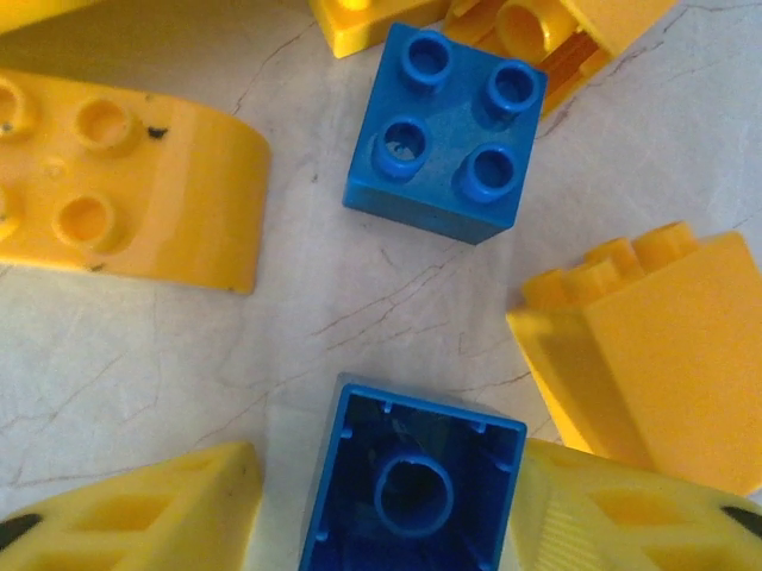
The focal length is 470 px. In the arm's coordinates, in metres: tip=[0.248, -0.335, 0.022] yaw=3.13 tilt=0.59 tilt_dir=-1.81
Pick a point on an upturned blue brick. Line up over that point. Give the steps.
Upturned blue brick: at (413, 490)
Going straight down, the gripper lands at: (378, 463)
Error right in the picture ≈ 0.006 m
Error up in the picture ≈ -0.003 m
Picture right, in the arm's axes = (cos(yaw), sin(yaw)) = (cos(3.13), sin(3.13)) = (-1.000, 0.012)
Picture up, in the arm's axes = (-sin(yaw), cos(yaw)) = (-0.012, -1.000)
Move = error right × picture right + error up × picture up = 0.006 × (-1.000, 0.012) + (-0.003) × (-0.012, -1.000) = (-0.006, 0.003) m
Target = tip + move = (0.248, -0.335) + (-0.006, 0.003) = (0.242, -0.332) m
Length of the move = √((-0.006)² + 0.003²) = 0.007 m
Already lined up (within 0.02 m)? 0.007 < 0.02, so yes
